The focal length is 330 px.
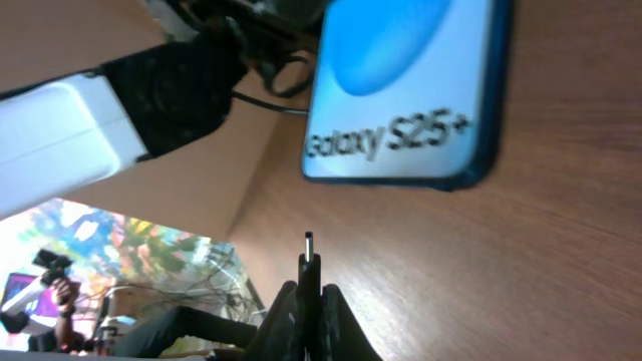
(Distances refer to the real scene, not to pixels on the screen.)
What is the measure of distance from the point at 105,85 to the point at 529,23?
0.396 meters

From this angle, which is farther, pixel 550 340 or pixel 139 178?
pixel 139 178

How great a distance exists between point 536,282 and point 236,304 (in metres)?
2.315

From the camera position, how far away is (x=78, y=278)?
7.055 ft

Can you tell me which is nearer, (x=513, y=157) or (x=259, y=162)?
(x=513, y=157)

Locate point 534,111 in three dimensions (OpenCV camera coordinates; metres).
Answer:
(0.205, -0.065, 0.307)

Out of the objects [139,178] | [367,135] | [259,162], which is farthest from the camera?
[259,162]

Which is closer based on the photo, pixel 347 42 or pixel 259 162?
pixel 347 42

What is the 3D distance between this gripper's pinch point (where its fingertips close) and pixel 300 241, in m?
0.466

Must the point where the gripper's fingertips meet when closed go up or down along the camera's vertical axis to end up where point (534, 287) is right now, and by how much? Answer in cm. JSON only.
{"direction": "down", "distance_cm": 5.1}

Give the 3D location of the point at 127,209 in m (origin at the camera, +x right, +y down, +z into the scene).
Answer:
(-0.417, 0.064, 0.710)

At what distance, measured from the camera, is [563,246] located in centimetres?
25.2

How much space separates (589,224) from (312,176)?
0.244 metres

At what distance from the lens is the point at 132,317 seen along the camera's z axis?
1855mm

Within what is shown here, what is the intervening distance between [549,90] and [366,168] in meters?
0.300

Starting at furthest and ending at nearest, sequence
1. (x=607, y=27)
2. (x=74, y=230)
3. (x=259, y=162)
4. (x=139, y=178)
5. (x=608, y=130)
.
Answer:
(x=74, y=230), (x=259, y=162), (x=139, y=178), (x=607, y=27), (x=608, y=130)

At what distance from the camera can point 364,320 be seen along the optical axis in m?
0.388

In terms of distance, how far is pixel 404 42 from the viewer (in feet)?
0.292

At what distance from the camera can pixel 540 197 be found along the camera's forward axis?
10.94 inches

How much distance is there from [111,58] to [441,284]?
70.2 cm

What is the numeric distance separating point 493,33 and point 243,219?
76.0 centimetres

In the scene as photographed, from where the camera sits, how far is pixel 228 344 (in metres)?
1.573

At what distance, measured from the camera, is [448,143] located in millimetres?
72

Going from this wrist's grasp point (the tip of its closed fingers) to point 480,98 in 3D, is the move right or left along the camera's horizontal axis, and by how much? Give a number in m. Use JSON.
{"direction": "right", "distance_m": 0.034}

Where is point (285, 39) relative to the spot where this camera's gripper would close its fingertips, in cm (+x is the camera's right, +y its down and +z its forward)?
(-1.8, -11.1, 8.2)

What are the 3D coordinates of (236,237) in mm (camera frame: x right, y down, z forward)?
(-197, 138, 786)

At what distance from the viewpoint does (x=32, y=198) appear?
0.183 meters
